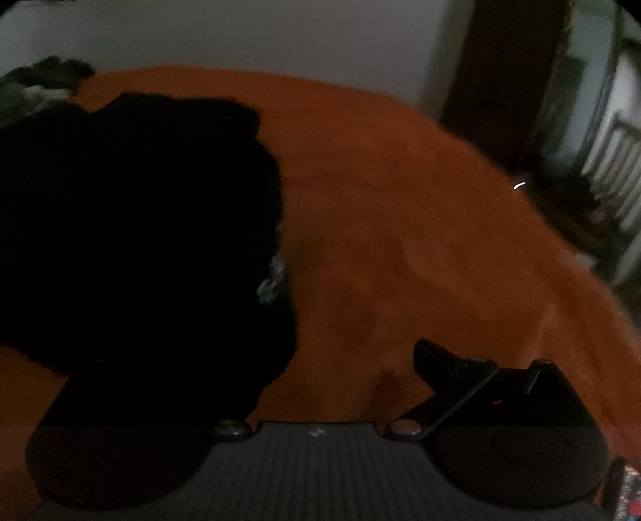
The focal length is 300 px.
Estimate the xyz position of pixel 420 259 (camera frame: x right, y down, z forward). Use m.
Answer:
(0.081, -0.013, 0.241)

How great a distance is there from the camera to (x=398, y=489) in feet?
0.133

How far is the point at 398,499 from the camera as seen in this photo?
0.038 meters

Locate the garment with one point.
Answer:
[132,224]

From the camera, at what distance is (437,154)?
0.518 m

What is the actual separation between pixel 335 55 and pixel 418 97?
0.468 metres

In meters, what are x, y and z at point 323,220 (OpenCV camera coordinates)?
(-0.001, -0.046, 0.245)

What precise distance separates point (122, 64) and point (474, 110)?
1.574 m

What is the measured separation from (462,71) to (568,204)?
86.1cm

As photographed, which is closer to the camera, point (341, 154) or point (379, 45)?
point (341, 154)

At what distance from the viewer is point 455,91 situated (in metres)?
1.191

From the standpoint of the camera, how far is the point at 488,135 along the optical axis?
3.453 feet

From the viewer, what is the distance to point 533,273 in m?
0.272

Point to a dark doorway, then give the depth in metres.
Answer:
[505, 71], 0.867 metres

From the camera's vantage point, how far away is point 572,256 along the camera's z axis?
0.360 metres

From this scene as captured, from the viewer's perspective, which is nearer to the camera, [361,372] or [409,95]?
[361,372]

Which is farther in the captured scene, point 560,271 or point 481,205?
point 481,205

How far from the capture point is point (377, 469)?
4.6 cm

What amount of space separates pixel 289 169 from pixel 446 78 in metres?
1.407
